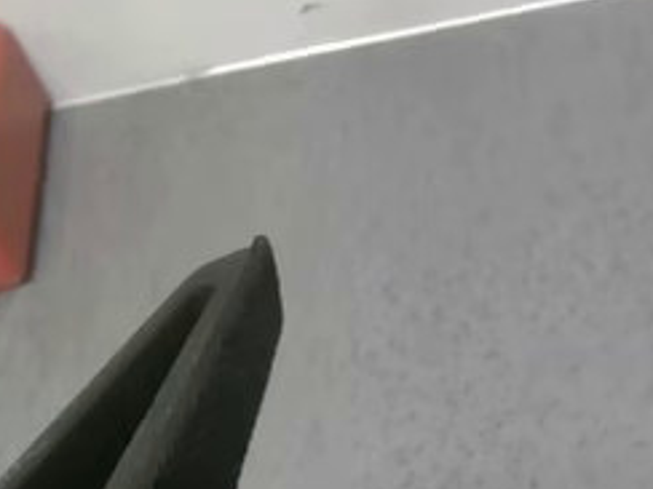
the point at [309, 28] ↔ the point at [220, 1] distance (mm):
71
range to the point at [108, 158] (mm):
715
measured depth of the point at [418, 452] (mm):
460
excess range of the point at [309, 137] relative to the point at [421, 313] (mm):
150
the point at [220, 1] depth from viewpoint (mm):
730
